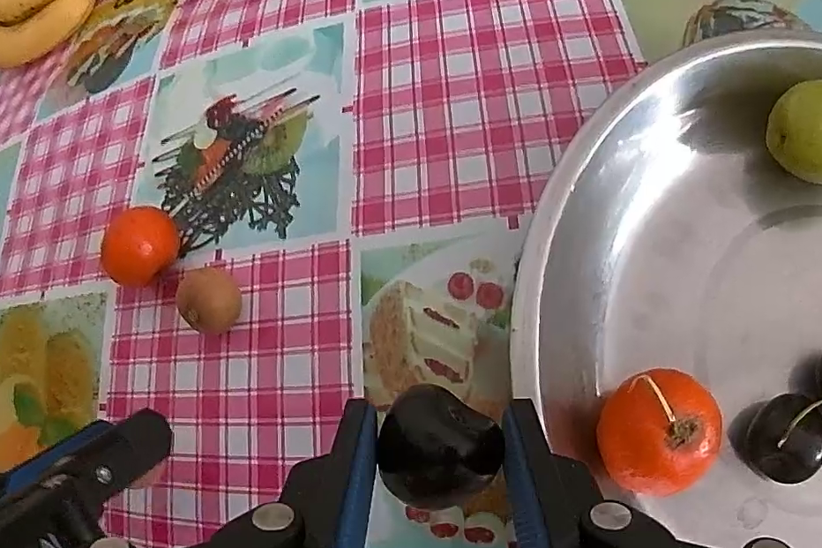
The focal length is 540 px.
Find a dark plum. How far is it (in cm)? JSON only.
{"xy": [440, 447], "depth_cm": 11.1}
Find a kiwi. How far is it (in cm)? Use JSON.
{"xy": [208, 299], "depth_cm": 18.6}
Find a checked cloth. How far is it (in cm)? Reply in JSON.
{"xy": [461, 67], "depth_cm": 22.0}
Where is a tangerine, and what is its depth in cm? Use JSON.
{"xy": [139, 244], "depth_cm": 19.5}
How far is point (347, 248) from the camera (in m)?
0.204
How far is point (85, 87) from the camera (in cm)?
28.5
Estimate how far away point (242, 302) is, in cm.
20.7
